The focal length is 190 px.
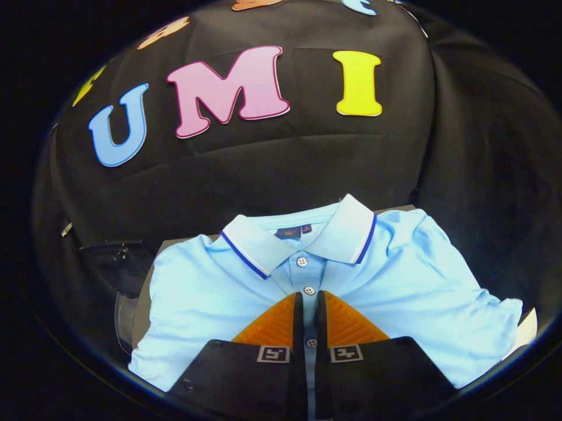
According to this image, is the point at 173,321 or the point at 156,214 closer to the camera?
the point at 173,321

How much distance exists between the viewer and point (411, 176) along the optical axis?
648 mm

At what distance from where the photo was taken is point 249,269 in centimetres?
18.6

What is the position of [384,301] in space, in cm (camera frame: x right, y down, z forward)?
(8.3, 8.7, 12.4)

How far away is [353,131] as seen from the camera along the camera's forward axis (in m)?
0.55

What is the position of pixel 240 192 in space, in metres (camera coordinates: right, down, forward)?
(-0.138, -0.070, 0.646)

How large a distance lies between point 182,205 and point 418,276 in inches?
27.94

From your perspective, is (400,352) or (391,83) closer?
(400,352)

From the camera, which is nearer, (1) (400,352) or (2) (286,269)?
(1) (400,352)

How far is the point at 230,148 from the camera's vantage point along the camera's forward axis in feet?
1.82

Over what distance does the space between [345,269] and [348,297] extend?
0.03 meters

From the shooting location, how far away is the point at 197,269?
7.44 inches

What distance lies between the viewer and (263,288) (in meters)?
0.16

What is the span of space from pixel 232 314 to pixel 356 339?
113mm

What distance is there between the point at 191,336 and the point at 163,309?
5.2 centimetres

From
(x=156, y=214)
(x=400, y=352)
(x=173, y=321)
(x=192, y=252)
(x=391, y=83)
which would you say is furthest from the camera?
(x=156, y=214)

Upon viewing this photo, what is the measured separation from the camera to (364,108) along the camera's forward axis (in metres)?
0.49

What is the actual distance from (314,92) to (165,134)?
0.48 meters

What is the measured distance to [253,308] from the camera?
147 millimetres

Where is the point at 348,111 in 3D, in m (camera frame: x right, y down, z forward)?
(0.196, -0.364, 0.506)

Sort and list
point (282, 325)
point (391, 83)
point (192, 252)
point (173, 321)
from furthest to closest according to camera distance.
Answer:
1. point (391, 83)
2. point (192, 252)
3. point (173, 321)
4. point (282, 325)

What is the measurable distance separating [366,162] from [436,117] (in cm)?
38.1

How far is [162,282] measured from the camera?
0.18 meters
